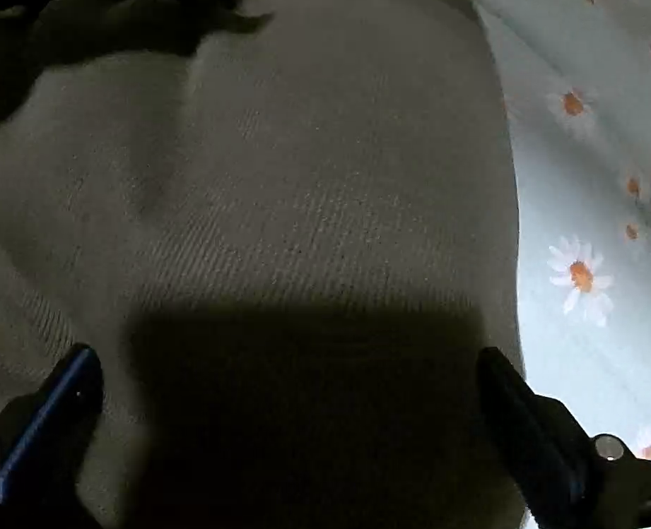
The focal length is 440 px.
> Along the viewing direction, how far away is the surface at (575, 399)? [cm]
Estimated at 20.7 centimetres.
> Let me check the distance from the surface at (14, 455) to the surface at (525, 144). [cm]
33.0 centimetres or so.
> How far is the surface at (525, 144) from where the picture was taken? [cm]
Around 28.8 centimetres.
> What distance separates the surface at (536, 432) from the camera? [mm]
Its depth is about 83 millimetres.
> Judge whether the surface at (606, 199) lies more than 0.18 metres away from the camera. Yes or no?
yes
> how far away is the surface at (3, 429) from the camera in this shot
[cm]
The surface at (3, 429) sits about 6.6 centimetres away.
